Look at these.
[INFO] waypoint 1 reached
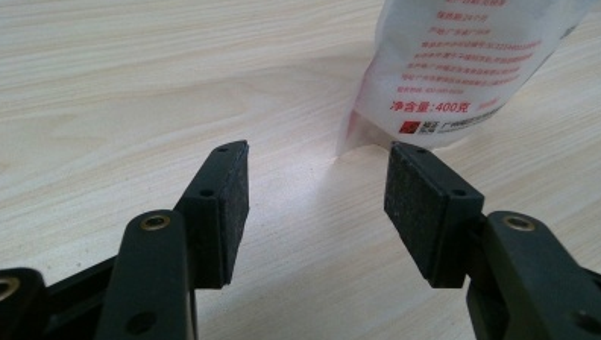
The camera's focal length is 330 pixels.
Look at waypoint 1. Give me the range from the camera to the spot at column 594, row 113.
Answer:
219 millimetres, roughly.
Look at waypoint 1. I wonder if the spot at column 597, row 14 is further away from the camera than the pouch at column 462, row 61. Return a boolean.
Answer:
True
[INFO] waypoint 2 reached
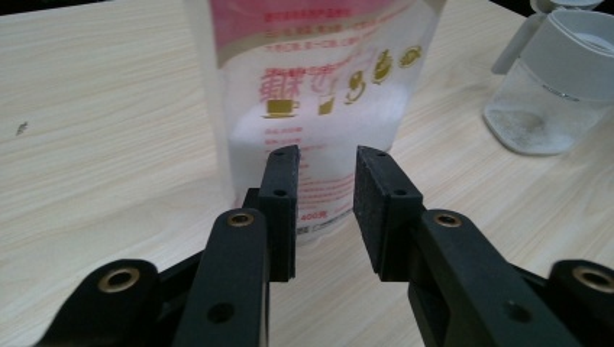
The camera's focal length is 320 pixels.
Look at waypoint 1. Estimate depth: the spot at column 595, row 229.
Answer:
Close to 168 millimetres.
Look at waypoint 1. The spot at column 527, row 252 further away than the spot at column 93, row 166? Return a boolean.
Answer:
False
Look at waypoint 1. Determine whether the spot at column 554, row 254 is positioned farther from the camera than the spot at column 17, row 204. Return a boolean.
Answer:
False
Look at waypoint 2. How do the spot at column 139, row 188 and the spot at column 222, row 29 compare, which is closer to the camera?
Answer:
The spot at column 222, row 29 is closer.
